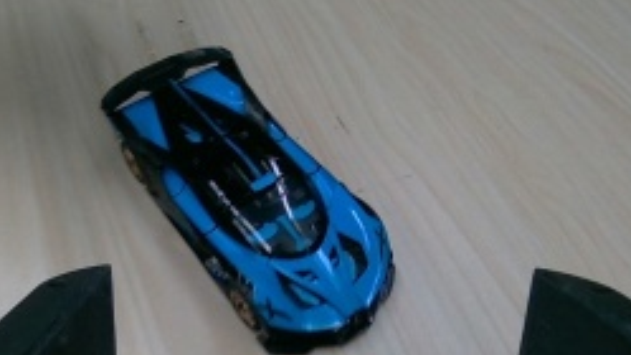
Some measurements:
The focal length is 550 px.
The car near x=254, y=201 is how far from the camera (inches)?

approx. 8.9 in

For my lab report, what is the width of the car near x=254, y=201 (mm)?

approx. 64 mm

